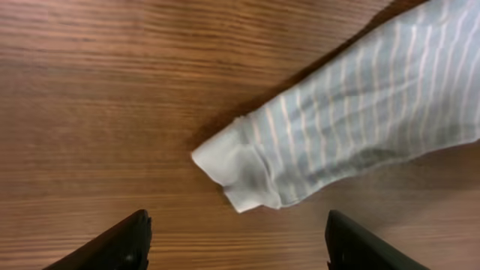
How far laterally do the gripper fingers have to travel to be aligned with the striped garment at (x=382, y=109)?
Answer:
9.4 cm right
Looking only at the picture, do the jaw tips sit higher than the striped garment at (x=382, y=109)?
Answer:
no
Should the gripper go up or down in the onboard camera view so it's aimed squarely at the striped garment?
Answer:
up
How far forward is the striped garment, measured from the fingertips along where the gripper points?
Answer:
8.0 cm
